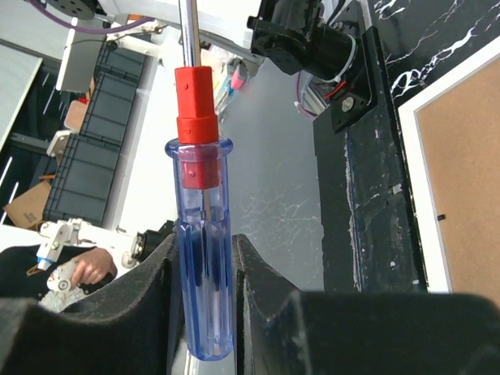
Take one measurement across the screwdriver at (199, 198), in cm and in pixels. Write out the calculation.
Physical size ≈ 12.6 cm
Opposite edges: (199, 39), (199, 359)
Size in pixels = 359 − 39 = 320 px
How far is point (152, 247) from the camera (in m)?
1.046
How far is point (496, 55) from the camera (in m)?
0.271
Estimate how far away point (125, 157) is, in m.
2.445
